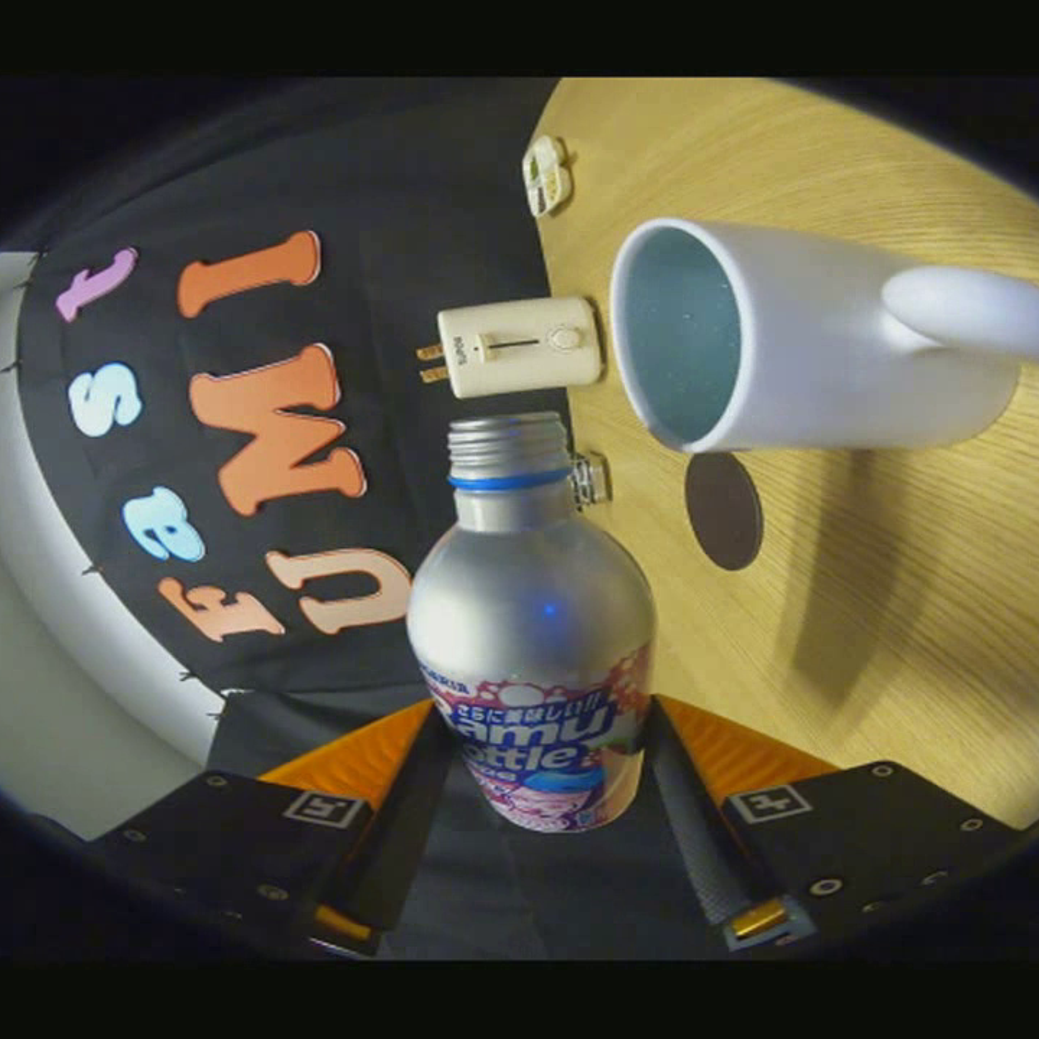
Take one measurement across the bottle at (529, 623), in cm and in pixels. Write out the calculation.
Real size: about 6.2 cm
Edge pixels: (407, 623), (654, 623)
Size in pixels = 654 - 407 = 247 px
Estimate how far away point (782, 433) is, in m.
0.104
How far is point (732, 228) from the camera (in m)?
0.079
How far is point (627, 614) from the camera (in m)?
0.111
